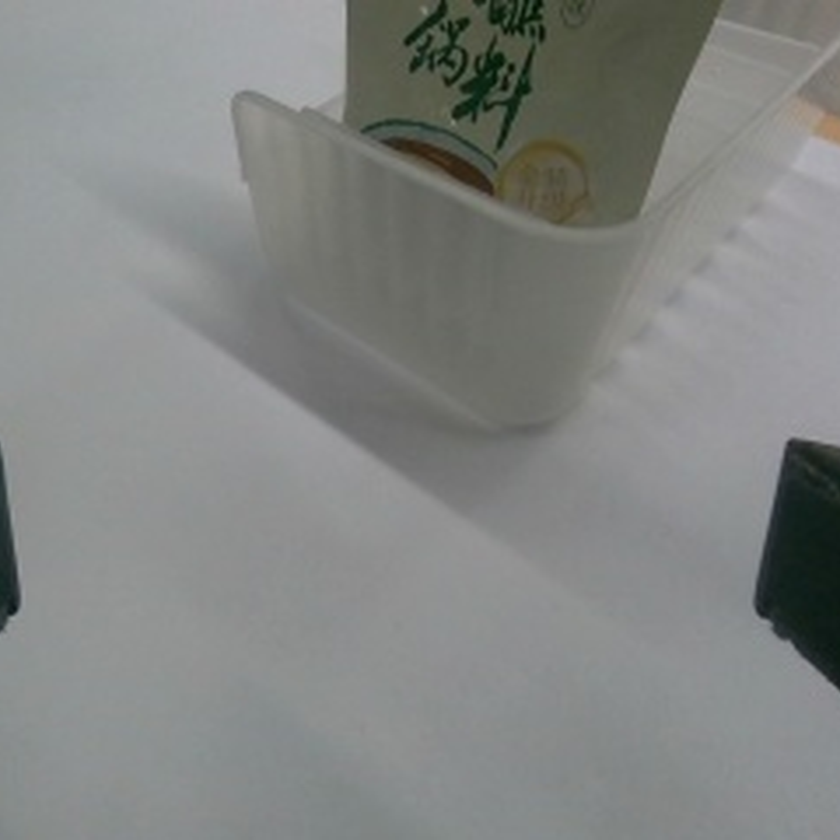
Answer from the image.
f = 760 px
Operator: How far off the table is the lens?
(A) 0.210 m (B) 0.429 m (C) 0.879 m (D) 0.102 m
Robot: A
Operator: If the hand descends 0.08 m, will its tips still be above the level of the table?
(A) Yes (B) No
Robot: A
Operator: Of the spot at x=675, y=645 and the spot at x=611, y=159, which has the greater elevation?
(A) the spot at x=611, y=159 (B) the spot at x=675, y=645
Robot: A
